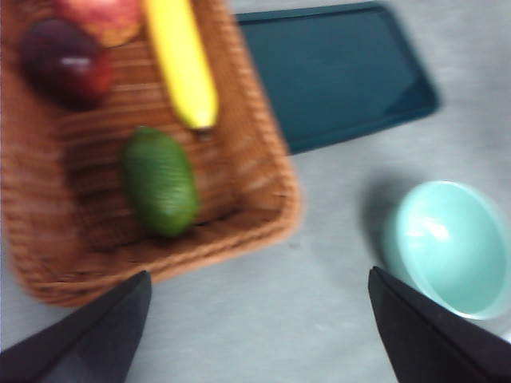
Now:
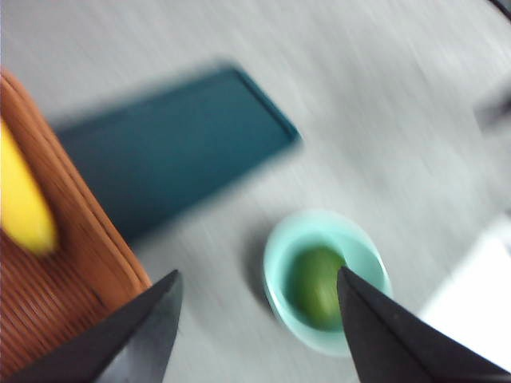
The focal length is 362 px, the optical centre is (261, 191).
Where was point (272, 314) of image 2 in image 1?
[384, 263]
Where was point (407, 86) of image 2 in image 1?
out of view
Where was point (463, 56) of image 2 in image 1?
out of view
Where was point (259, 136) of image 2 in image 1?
[401, 91]
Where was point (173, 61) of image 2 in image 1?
out of view
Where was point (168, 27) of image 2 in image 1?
out of view
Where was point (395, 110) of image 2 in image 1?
out of view
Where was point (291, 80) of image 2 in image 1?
[443, 45]
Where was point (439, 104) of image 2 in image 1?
out of view
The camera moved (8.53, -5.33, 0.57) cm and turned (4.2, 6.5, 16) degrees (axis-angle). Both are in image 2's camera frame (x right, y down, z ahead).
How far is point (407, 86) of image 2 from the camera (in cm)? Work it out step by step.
Same point in image 1: out of view, so can't triangulate
Depth by eye ~ 58.2 cm
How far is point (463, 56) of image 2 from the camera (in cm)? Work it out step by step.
Same point in image 1: out of view, so can't triangulate
Depth by eye ~ 66.7 cm
